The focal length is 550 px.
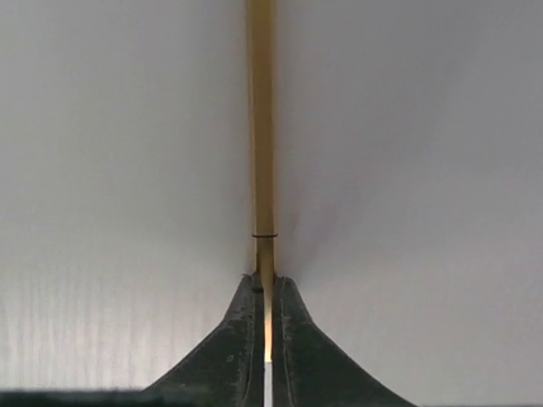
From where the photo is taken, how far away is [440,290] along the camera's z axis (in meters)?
0.154

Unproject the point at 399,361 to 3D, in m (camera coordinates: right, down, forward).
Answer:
(0.038, 0.048, 0.162)

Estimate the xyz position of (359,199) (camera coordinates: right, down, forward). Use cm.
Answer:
(2.3, -0.1, 14.2)

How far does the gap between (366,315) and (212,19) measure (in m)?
0.089

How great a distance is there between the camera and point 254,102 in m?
0.131

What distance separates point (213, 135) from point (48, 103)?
0.039 meters

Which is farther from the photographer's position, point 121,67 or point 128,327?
point 128,327

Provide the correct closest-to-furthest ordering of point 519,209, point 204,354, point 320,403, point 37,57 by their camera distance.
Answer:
point 320,403 < point 204,354 < point 37,57 < point 519,209

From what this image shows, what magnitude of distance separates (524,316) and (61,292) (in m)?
0.132

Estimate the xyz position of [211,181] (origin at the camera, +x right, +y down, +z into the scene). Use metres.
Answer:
(-0.015, -0.005, 0.138)

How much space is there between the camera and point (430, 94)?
133 mm

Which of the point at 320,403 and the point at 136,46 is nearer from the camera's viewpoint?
the point at 320,403

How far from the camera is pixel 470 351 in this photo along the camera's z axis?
0.535ft

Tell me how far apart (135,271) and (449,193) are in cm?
8.6

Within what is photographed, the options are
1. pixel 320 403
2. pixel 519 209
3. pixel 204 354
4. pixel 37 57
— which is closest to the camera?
pixel 320 403

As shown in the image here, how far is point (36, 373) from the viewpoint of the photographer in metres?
0.155

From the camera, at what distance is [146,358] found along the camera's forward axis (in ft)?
0.511

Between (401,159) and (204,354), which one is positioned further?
(401,159)

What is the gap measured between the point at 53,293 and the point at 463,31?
0.123 m

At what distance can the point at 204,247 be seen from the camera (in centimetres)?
14.4

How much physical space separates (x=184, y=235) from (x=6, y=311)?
0.176ft

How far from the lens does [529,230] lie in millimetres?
149

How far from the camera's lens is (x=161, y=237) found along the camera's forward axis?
14.2cm
